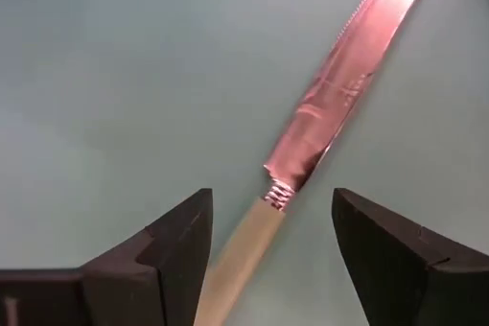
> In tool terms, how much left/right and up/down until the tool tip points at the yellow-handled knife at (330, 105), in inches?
right 0.8 inches, then up 1.2 inches
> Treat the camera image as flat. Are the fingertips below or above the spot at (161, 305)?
above
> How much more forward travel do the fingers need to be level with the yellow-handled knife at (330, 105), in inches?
1.0 inches
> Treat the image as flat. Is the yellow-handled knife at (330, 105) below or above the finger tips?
above
